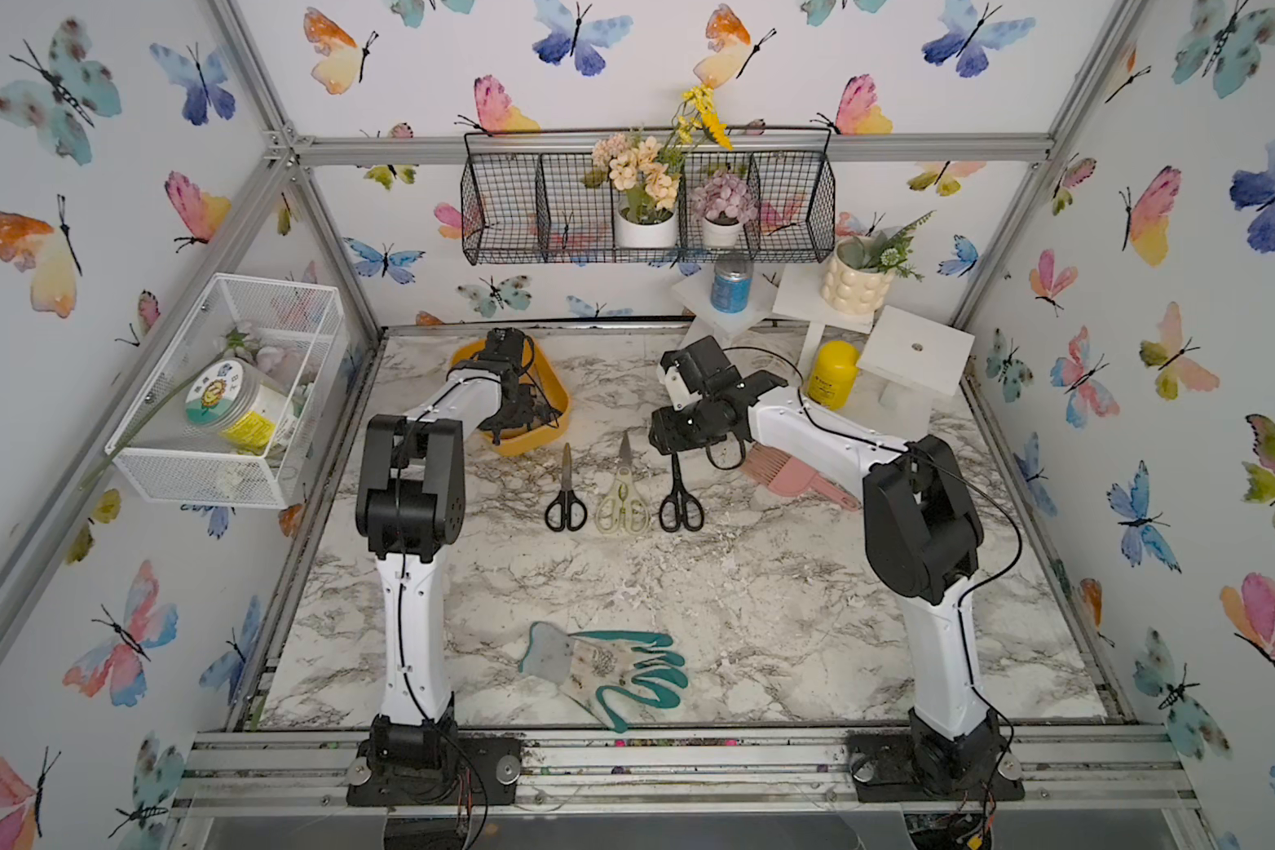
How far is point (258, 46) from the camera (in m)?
0.859
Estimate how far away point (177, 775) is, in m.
0.748
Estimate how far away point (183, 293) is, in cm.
73.2
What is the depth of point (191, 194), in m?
0.797
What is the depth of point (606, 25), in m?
0.850
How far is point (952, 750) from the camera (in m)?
0.640
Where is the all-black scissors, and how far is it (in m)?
(677, 510), 0.983 m
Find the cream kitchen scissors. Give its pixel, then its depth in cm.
(624, 505), 98.3 cm
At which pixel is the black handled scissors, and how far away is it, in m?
(568, 509), 0.983 m
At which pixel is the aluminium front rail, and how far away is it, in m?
(223, 771), 0.765 m
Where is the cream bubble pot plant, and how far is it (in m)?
(856, 283), 0.891 m
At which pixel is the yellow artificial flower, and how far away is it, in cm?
(703, 99), 83.3 cm
